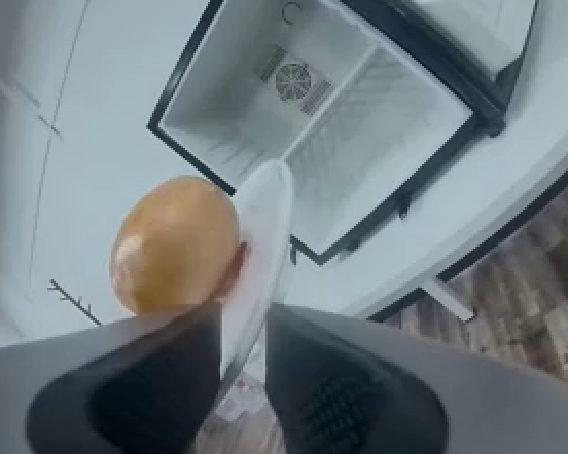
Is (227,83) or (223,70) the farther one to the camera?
(227,83)

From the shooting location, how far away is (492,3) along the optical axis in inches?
14.32

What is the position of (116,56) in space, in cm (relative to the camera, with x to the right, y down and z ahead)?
(-77.5, -76.7, 116.2)

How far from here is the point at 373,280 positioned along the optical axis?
49.9cm

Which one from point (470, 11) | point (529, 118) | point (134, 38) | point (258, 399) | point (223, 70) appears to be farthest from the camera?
point (258, 399)

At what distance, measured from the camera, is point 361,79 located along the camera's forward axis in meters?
0.61

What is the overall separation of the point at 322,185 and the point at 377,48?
0.38m

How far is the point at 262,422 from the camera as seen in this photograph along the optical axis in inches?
77.82

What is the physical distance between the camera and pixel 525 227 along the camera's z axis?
1117mm

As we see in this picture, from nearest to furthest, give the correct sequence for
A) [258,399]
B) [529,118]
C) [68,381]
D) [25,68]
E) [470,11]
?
[68,381], [470,11], [529,118], [25,68], [258,399]

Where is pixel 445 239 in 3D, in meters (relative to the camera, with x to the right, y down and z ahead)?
(0.213, 0.022, 0.403)

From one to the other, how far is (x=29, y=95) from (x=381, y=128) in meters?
1.96

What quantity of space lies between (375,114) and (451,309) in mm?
845

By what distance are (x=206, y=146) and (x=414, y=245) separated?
0.42 meters

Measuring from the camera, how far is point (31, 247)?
2.21 m

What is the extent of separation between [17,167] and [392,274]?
2.46 metres

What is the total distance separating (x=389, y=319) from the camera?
1537 millimetres

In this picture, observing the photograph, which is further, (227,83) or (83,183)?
(83,183)

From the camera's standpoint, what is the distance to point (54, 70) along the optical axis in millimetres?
1267

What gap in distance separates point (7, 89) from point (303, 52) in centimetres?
202.3

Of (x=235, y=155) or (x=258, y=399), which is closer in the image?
(x=235, y=155)

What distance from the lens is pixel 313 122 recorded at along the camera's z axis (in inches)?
20.75

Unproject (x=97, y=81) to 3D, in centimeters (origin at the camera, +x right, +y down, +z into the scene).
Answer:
(-92.1, -69.2, 125.3)
